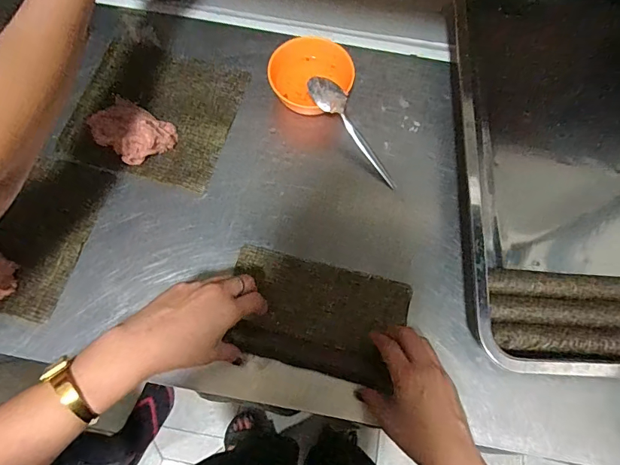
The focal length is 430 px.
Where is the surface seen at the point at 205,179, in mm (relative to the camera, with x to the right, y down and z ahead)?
(-128, -65, 521)

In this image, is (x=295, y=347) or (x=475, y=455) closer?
(x=475, y=455)

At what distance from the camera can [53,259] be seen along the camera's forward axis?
1.570 ft

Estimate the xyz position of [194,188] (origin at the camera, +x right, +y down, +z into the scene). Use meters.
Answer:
(-0.140, -0.053, 0.516)

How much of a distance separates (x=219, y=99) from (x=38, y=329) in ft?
1.114

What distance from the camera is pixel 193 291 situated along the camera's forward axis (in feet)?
1.249

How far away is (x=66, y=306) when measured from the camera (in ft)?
1.526

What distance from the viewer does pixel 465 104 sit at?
1.671 feet

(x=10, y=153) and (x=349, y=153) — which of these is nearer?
(x=10, y=153)

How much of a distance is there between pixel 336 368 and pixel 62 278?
0.321m

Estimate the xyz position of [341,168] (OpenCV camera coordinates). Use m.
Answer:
(0.039, -0.080, 0.536)

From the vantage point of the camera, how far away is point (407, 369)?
14.81 inches

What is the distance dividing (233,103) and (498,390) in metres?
0.460

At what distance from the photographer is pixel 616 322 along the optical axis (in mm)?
454

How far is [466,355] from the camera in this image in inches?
18.26

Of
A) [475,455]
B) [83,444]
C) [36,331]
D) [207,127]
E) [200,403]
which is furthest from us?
[200,403]

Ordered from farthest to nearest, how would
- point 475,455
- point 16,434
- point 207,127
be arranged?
1. point 207,127
2. point 475,455
3. point 16,434

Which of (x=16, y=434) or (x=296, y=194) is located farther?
(x=296, y=194)

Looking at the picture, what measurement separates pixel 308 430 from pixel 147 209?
33.08 inches

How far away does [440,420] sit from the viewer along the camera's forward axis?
1.162 ft

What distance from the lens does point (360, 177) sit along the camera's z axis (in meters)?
0.532

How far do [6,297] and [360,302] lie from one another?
384mm

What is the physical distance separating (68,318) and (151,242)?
11.7 cm
